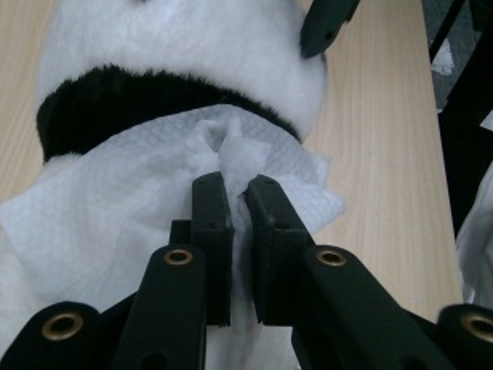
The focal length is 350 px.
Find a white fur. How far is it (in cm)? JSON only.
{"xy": [215, 32], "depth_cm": 12.6}
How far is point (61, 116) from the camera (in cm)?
12.0
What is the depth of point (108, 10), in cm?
12.8
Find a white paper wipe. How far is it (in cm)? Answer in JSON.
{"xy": [87, 223], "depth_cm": 10.3}
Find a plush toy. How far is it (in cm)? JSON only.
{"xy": [170, 58], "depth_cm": 12.4}
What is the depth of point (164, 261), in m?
0.069
